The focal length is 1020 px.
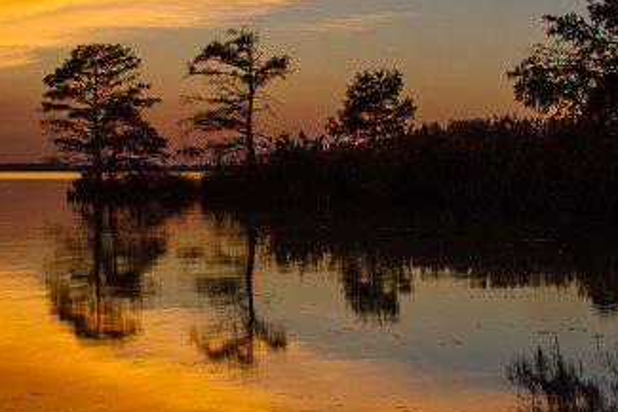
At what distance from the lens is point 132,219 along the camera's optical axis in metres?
46.3

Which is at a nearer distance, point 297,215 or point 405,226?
point 405,226

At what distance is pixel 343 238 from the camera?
99.7 ft

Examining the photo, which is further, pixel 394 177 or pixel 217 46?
pixel 217 46

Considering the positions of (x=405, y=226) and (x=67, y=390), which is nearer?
(x=67, y=390)

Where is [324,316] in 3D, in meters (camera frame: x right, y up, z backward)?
(0.23, -1.61, -14.82)

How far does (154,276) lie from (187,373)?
1042cm

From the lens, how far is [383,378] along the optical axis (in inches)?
405

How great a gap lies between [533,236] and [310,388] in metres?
21.3

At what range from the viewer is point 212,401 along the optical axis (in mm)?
9319

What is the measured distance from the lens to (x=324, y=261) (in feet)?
77.2

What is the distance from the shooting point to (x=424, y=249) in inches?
1019

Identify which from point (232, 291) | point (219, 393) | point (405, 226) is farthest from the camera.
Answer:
point (405, 226)

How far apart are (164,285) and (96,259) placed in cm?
634

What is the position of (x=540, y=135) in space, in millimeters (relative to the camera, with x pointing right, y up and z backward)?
(9747, 2960, -42391)

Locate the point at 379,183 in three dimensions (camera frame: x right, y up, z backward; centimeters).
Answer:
(338, 106, -4866)

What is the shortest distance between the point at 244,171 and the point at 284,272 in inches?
1451

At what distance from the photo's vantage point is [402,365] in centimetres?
1098

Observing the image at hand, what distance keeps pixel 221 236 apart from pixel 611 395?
969 inches

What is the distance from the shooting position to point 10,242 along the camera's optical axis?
30.8m

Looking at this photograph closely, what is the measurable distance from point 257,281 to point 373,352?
7831mm

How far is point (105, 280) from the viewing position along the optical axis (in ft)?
66.1

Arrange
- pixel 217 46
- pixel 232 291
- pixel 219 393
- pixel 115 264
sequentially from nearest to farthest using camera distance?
pixel 219 393 < pixel 232 291 < pixel 115 264 < pixel 217 46
